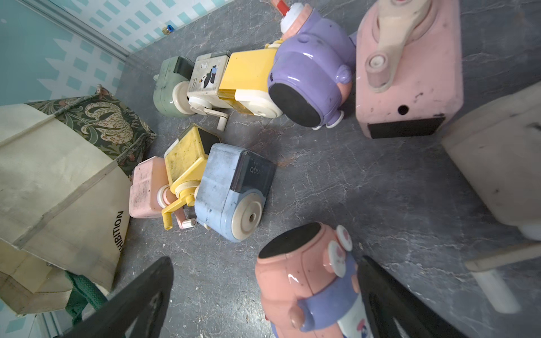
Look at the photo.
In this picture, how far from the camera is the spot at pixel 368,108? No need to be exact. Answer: ~13 centimetres
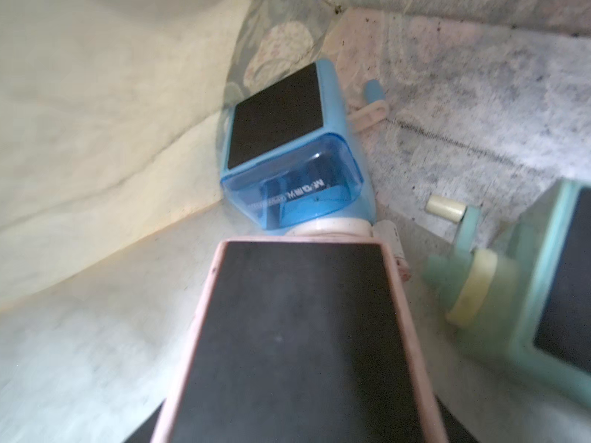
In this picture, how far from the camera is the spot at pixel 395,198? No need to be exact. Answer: ~15 centimetres
